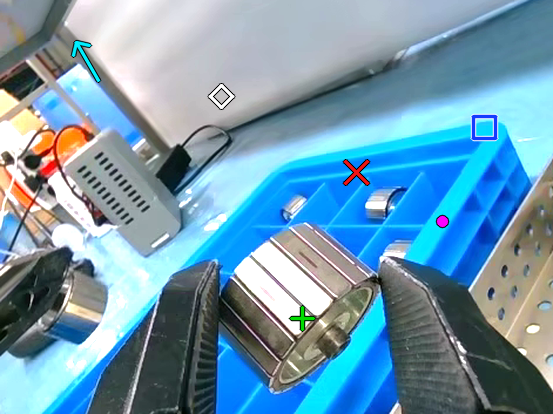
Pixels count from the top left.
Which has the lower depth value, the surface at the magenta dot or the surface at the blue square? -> the surface at the magenta dot
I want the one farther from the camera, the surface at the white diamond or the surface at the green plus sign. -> the surface at the white diamond
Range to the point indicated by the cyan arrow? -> 109.3 centimeters
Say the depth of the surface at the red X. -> 36.9 centimeters
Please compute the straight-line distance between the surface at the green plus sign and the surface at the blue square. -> 22.6 centimeters
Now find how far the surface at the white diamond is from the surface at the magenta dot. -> 77.3 centimeters
